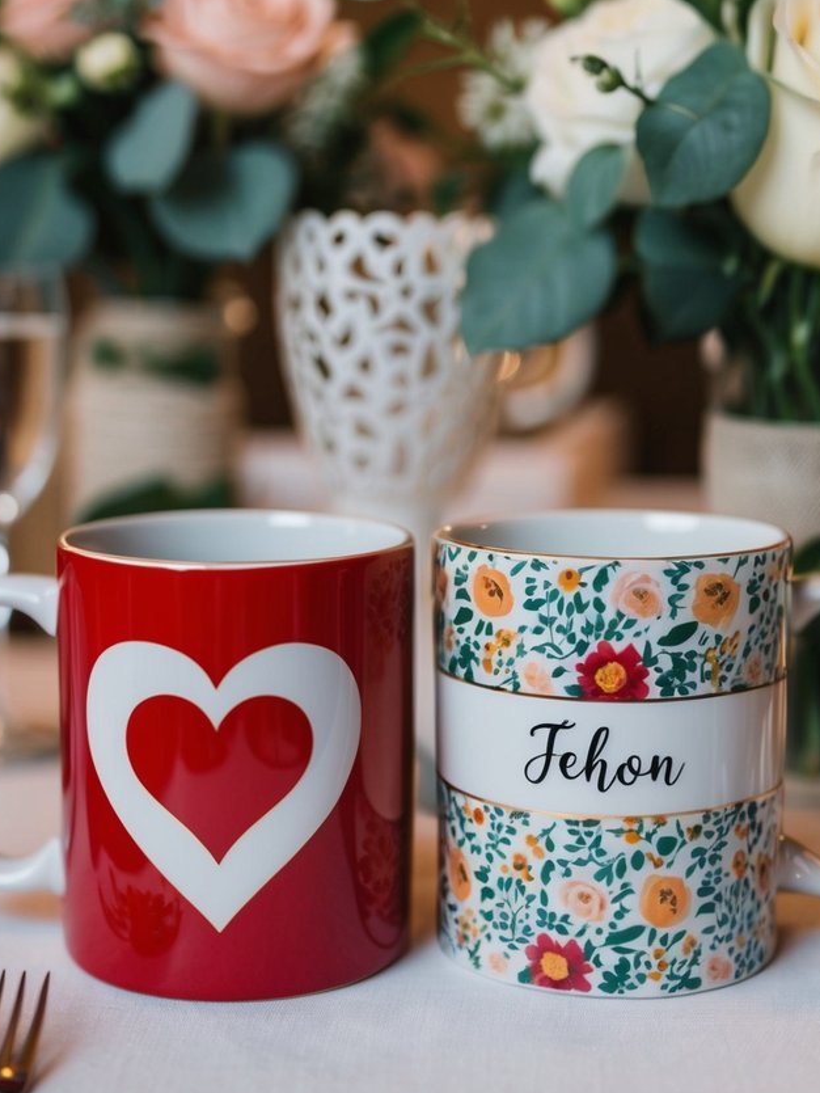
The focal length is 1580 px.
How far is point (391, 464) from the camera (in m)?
0.784
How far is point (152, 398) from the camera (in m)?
0.978
